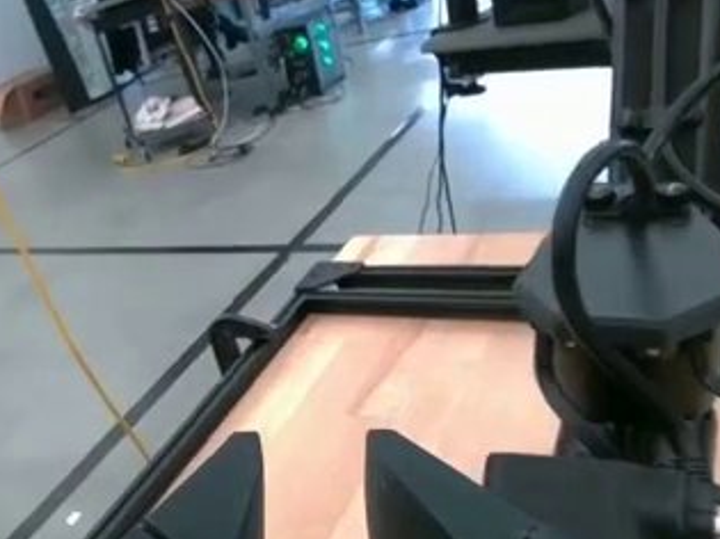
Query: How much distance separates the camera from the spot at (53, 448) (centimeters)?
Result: 214 cm
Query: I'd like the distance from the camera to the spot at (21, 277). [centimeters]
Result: 344 cm
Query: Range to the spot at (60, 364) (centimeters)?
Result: 261 cm
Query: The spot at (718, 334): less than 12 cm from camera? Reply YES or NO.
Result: NO
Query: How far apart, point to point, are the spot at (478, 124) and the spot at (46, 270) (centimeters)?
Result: 226 cm
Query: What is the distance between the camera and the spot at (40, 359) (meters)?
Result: 2.66 m
